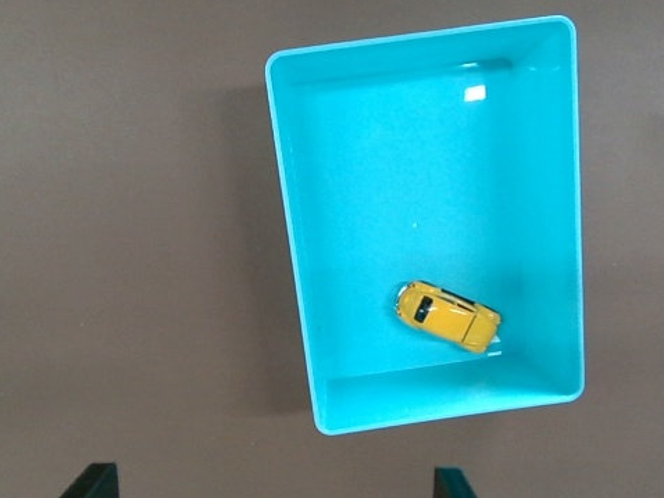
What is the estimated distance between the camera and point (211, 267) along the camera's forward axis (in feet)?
1.754

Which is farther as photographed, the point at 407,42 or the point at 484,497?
the point at 484,497

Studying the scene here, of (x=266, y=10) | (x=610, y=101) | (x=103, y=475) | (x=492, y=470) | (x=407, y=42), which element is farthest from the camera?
(x=492, y=470)

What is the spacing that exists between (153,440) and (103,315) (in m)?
0.145

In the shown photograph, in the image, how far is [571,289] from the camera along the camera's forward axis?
44.9cm

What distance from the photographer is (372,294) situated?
1.803ft

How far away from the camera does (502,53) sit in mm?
489

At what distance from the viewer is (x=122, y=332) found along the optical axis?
0.537 metres

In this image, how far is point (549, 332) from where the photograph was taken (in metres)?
0.492

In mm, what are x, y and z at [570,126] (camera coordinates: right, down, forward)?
(187, -96, 434)

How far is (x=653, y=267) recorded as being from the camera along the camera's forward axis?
565mm

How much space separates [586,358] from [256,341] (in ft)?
1.156

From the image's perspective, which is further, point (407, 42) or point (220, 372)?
point (220, 372)

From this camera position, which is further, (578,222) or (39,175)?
(39,175)

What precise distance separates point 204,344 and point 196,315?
0.105 feet

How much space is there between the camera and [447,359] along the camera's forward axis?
565mm

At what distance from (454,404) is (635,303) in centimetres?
24.3

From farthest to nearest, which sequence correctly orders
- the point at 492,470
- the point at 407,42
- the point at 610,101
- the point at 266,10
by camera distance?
the point at 492,470 > the point at 610,101 > the point at 266,10 > the point at 407,42

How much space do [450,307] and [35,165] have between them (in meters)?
0.423

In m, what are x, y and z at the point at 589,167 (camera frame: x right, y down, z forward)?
(0.256, -0.081, 0.547)

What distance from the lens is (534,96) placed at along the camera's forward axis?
486 mm

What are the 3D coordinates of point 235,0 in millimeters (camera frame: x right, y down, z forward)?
(-89, -228, 505)

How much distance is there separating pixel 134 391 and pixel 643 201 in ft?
1.835
